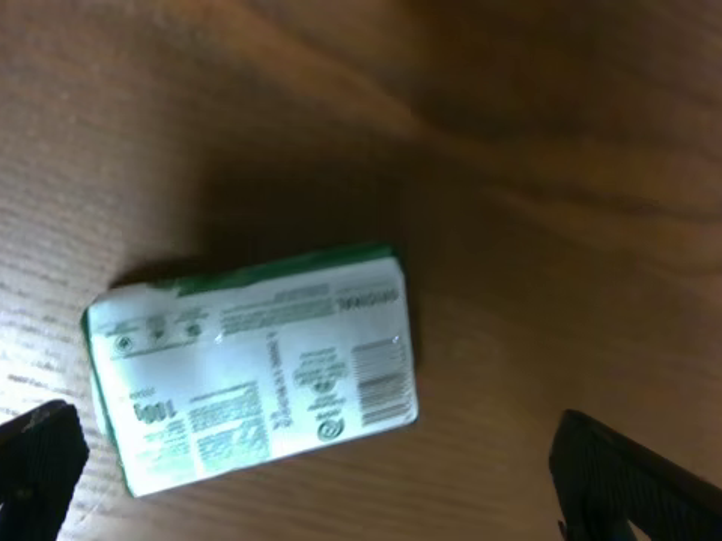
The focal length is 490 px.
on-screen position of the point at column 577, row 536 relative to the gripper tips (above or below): below
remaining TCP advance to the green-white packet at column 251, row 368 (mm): 39
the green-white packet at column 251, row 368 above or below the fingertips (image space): above
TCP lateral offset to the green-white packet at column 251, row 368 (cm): 1.6 left
